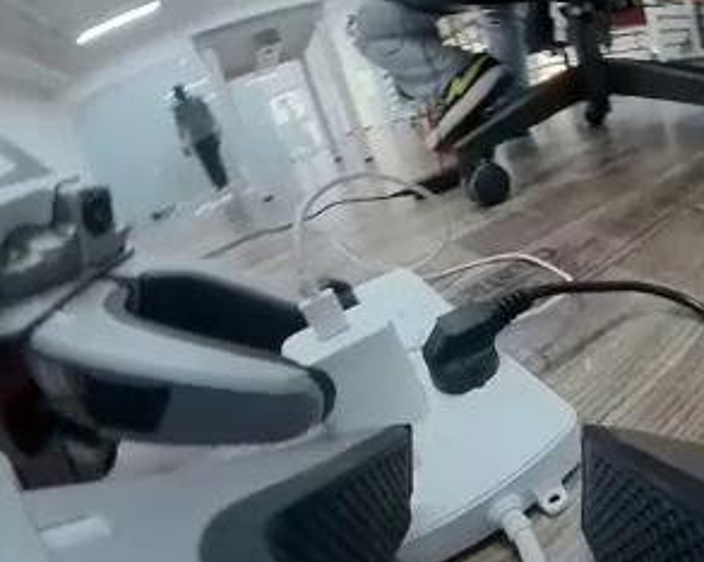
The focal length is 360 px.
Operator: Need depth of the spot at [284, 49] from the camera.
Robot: 172.2 cm
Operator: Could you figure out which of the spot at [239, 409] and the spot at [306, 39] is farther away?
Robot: The spot at [306, 39]
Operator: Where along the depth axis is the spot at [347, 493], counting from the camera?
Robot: 7.4 cm
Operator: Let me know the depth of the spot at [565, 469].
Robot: 11.8 cm
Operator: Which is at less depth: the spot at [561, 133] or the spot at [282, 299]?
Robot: The spot at [282, 299]
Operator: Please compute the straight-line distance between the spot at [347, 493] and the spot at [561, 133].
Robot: 96.3 cm
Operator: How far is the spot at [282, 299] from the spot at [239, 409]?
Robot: 7.0 cm
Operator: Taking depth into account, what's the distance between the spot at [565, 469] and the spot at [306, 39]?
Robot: 207.0 cm
